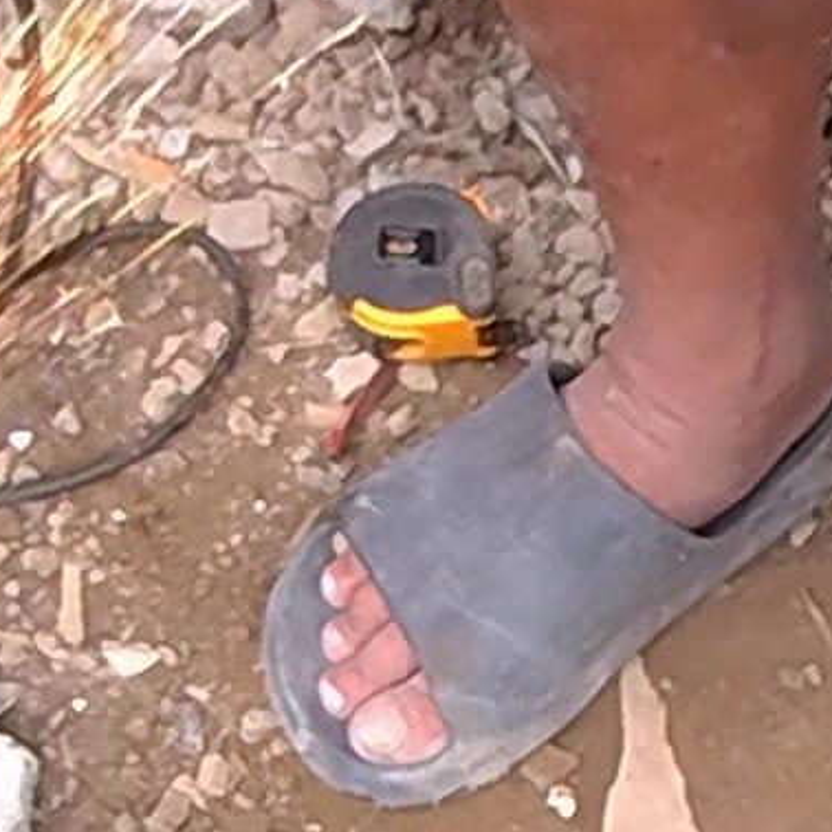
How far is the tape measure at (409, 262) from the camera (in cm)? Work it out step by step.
Endpoints: (325, 270), (497, 270)
Actual size ≈ 7.1 cm
Size in pixels = 497 − 325 = 172 px
Focal length ≈ 1420 px
Depth = focal length × actual size / size in pixels = 1420 × 7.1 / 172 = 58.6 cm
